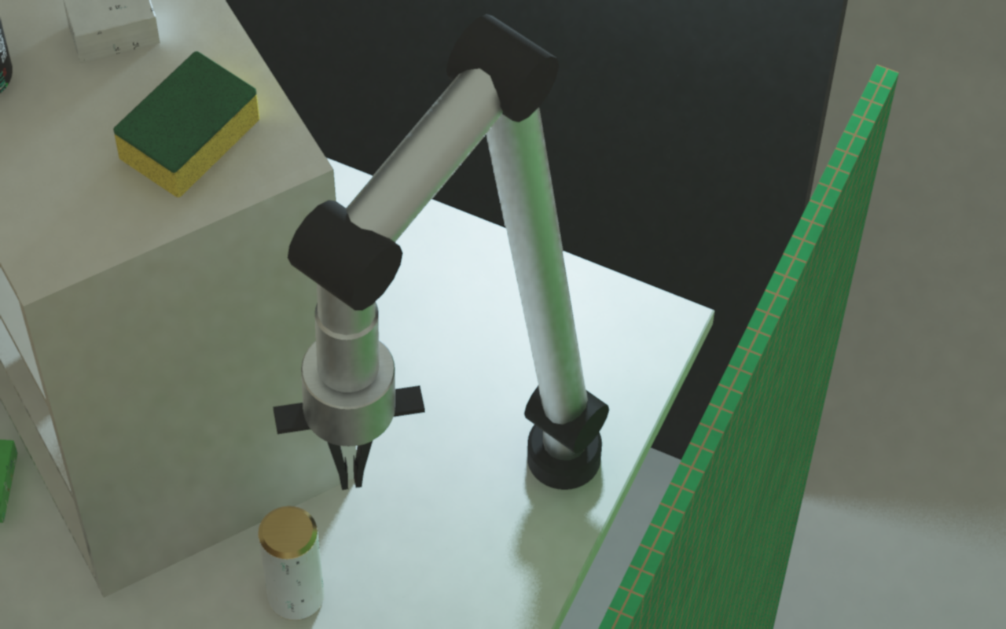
Distance (the sponge at pixel (186, 123), the spot at (231, 490)): 1.5 feet
the spot at (304, 546) depth (from camera): 7.6 feet
the sponge at pixel (186, 123) depth estimate: 6.7 feet
the can at pixel (291, 562) depth (from camera): 7.6 feet
the spot at (805, 115) / the can at pixel (291, 562) distance: 2.6 feet
